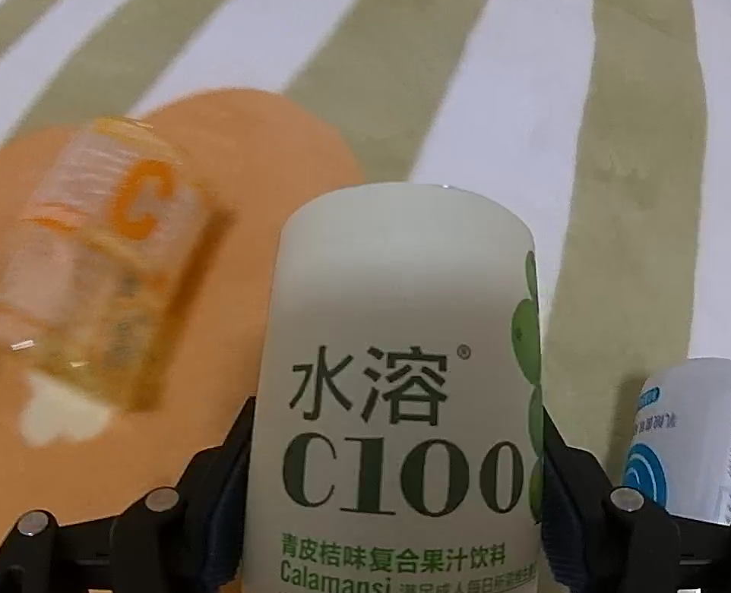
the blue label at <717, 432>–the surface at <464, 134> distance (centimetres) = 14
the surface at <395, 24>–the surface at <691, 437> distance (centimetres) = 21
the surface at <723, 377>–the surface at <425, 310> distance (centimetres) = 9
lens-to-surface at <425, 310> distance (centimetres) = 8
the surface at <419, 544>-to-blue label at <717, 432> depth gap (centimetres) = 3
